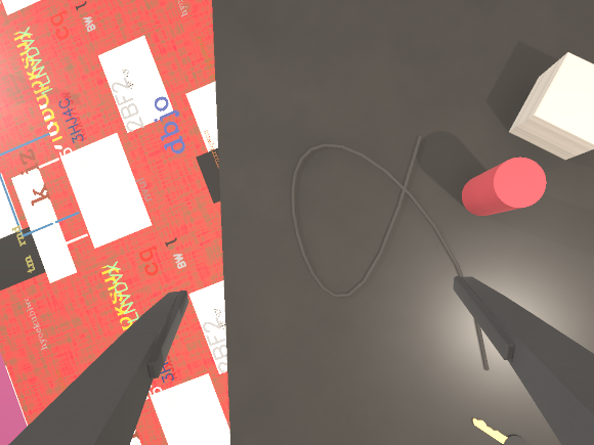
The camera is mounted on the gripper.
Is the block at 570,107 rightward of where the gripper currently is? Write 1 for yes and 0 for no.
1
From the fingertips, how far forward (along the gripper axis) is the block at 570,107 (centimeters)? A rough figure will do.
It's 23 centimeters.
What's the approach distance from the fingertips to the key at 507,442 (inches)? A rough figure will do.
7 inches more.
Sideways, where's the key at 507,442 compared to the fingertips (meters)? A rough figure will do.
Maybe 0.18 meters right.
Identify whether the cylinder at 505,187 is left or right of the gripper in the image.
Hmm, right.
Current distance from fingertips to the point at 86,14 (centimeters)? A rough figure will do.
The gap is 43 centimeters.
